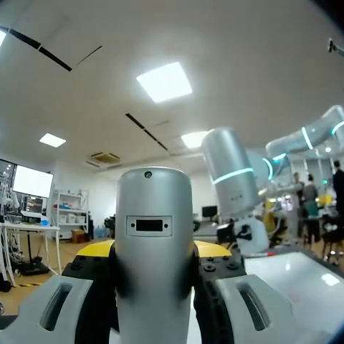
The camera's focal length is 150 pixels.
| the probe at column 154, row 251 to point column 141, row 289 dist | 3 cm. |
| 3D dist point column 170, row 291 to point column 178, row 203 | 5 cm. |
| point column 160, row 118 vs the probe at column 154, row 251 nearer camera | The probe at column 154, row 251. |
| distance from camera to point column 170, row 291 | 7 cm. |
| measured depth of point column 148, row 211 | 8 cm. |
